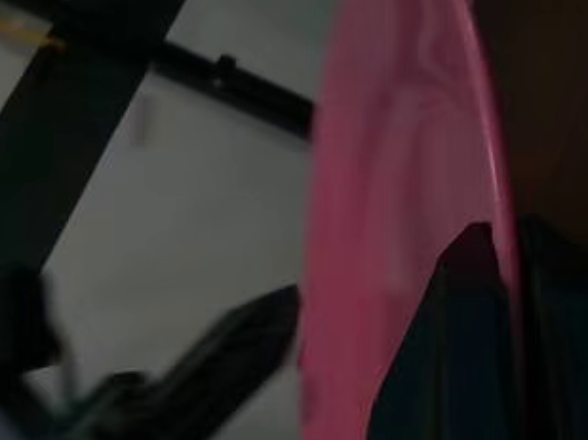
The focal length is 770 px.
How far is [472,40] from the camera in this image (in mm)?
114

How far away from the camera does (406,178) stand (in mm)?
198

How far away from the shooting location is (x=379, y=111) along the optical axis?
8.11 inches

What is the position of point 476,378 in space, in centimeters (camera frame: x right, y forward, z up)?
(1.8, 7.4, -1.5)

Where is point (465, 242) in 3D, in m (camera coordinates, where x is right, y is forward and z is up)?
(0.021, 0.094, -0.003)

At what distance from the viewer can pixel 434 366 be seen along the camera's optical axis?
0.251 feet

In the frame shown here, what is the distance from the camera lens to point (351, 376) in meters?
0.225

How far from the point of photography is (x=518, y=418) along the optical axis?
0.074m

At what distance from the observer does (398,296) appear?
20.2cm

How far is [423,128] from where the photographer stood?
18.6cm

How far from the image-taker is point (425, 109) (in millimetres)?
183

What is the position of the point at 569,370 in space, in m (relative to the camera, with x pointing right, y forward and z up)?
(0.027, 0.073, -0.015)
